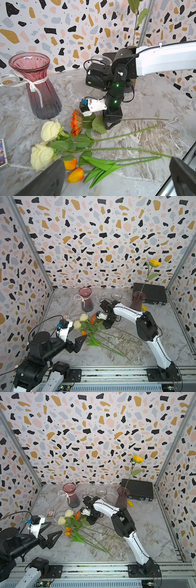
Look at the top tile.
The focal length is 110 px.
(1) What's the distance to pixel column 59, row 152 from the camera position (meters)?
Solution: Looks like 0.39 m.
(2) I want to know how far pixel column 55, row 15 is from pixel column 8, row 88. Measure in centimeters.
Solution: Somewhere around 38 cm.
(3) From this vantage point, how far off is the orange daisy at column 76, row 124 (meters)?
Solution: The camera is 0.37 m from the orange daisy at column 76, row 124.
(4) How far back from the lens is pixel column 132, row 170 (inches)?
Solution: I'd estimate 14 in.
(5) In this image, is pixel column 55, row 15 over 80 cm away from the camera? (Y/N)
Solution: N.
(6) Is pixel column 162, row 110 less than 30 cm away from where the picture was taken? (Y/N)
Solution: N.
